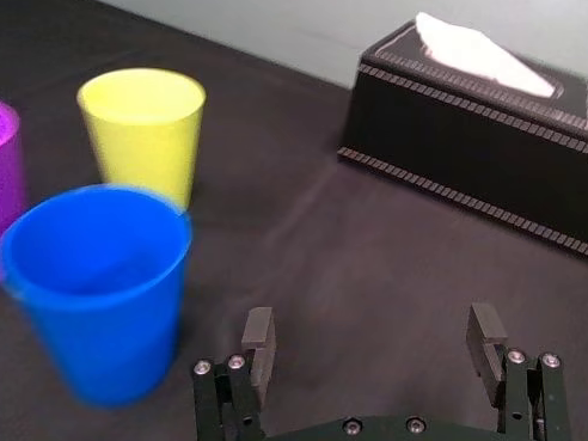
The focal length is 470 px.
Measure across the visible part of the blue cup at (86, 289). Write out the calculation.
True span ≈ 8.7 cm
Endpoints: (72, 390), (102, 184)
Apparent span = √((102 - 72)² + (390 - 184)²) = 208 px
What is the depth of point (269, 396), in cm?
22.5
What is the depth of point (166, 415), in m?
0.208
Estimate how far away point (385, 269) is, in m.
0.310
